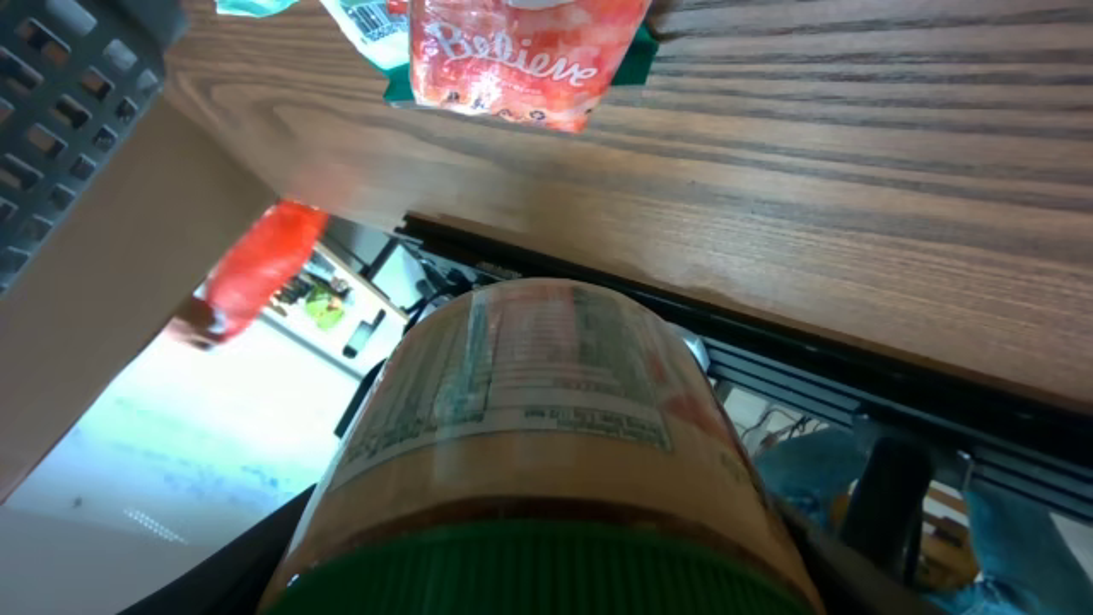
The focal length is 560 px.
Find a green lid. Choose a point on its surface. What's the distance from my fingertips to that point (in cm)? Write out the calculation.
Where the fingertips would meet: pixel (539, 510), depth: about 9.5 cm
Green lid: pixel (499, 566), depth: about 5.3 cm
Ahead = object depth - fingertip depth = 5.3 - 9.5 = -4.2 cm
Right of the fingertips: about -0.4 cm
Down from the fingertips: about -1.0 cm
Straight-line distance = sqrt(ahead^2 + right^2 + down^2) = sqrt((-4.2)^2 + (-0.4)^2 + (-1.0)^2) = 4.3 cm
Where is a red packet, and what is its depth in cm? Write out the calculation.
Pixel: (514, 58)
Edges: (412, 65), (617, 65)
Apparent span = 617 - 412 = 205 px
Real span: about 5.4 cm
Distance = focal length * real span / apparent span = 560 * 5.4 / 205 = 14.8 cm
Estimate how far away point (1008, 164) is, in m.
0.132
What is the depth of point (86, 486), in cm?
213.2
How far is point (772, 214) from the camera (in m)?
0.199
